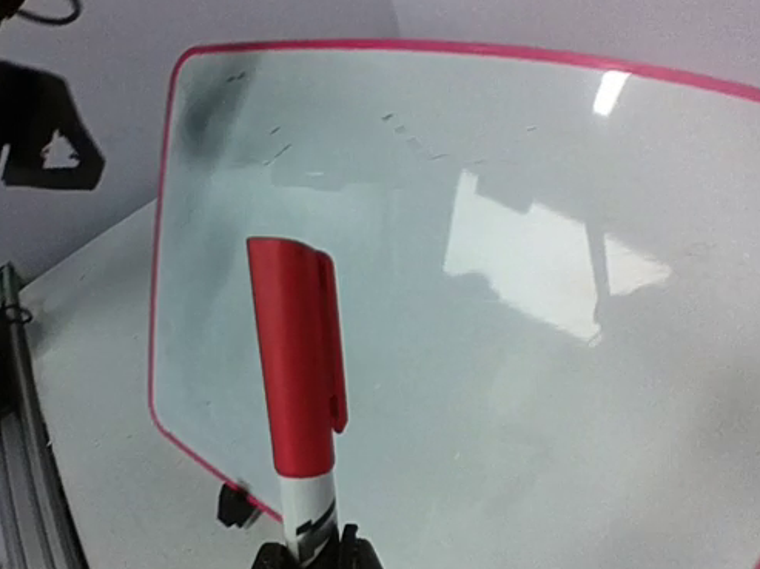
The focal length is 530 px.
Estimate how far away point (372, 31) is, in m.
0.831
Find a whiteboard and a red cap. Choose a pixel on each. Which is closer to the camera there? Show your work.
Whiteboard: at (568, 238), depth ~ 19.4 cm
Red cap: at (295, 289), depth ~ 8.3 cm
Compare the depths: 8.3 < 19.4
Closer: red cap
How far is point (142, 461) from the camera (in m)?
0.437
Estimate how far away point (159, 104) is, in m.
0.716
